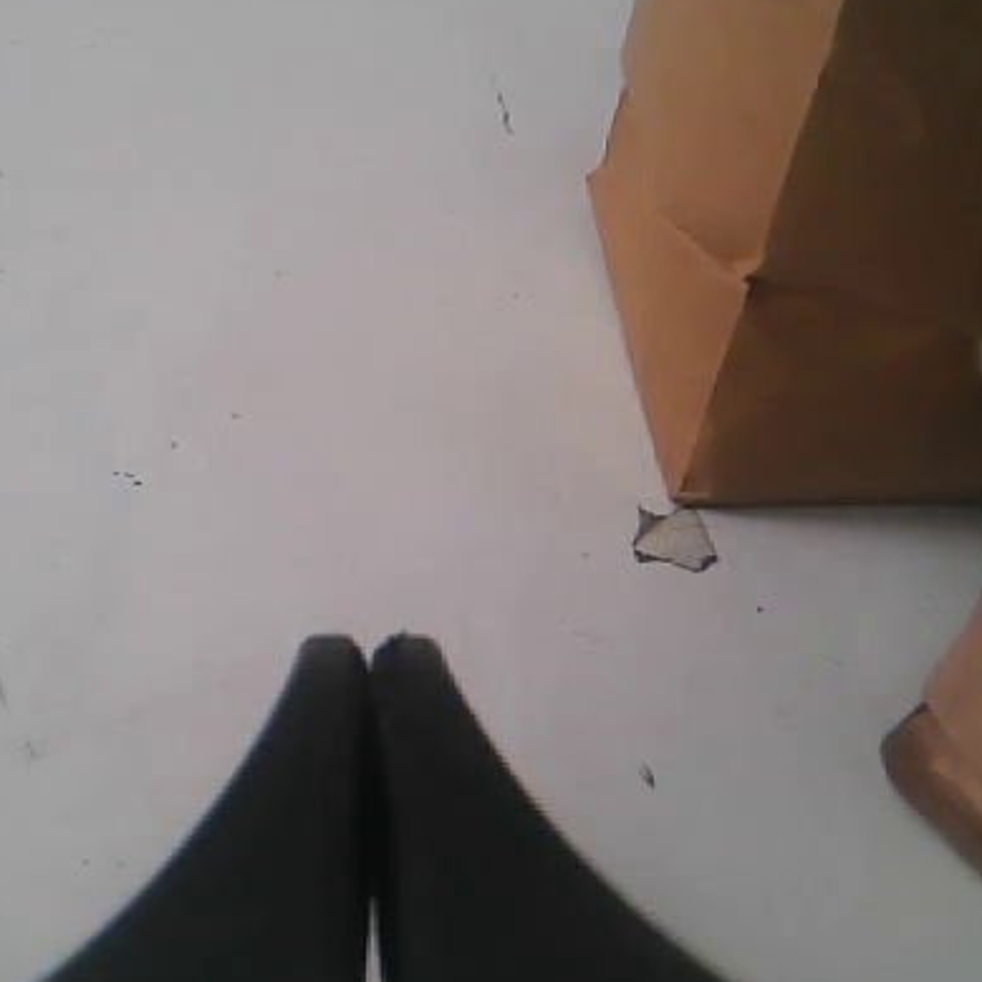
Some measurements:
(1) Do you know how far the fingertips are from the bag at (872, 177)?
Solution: about 18.7 centimetres
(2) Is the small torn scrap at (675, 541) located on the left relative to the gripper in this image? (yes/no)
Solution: no
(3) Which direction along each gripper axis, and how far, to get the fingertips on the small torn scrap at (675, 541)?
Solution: 8.0 centimetres to the right, 7.2 centimetres down, 17.9 centimetres forward
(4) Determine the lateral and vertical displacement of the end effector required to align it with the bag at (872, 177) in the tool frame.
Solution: 10.5 centimetres to the right, 2.4 centimetres up
